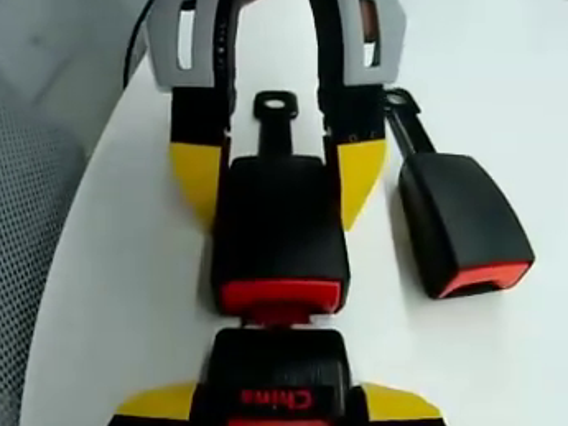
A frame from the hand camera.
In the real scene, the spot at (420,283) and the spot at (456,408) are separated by six centimetres, point to point.
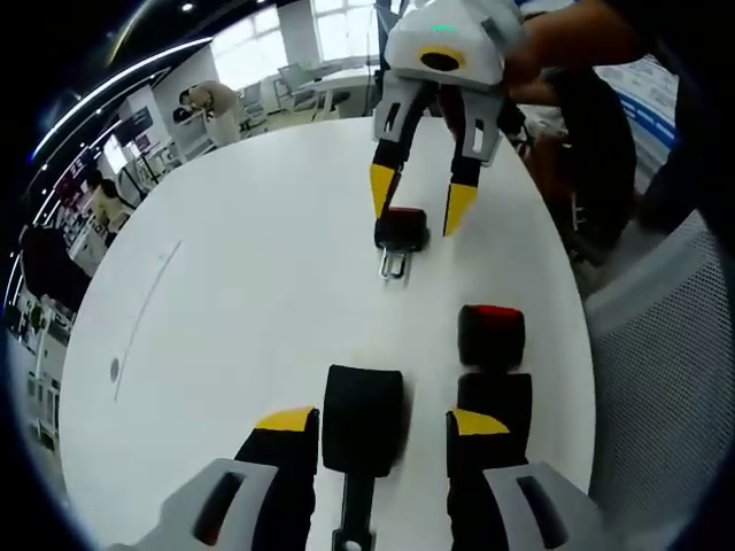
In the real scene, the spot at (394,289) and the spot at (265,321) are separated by thirteen centimetres, point to point.
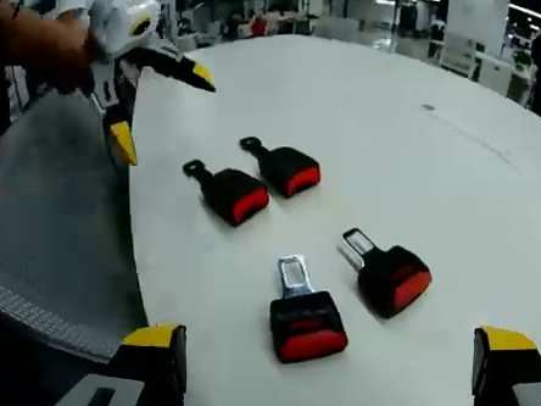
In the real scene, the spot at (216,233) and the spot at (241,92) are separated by fifty-one centimetres, point to point.
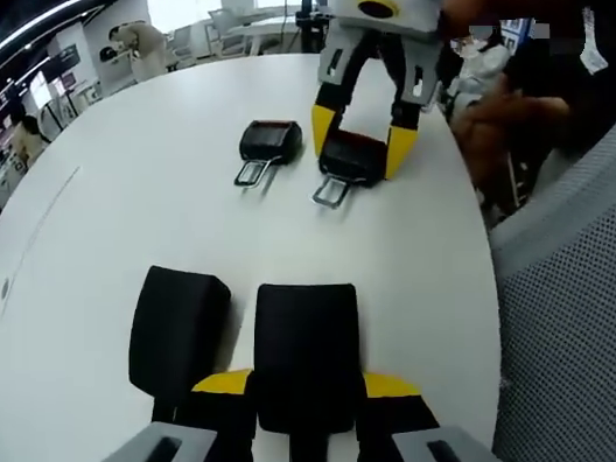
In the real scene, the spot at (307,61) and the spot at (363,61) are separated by thirty-two centimetres, point to point.
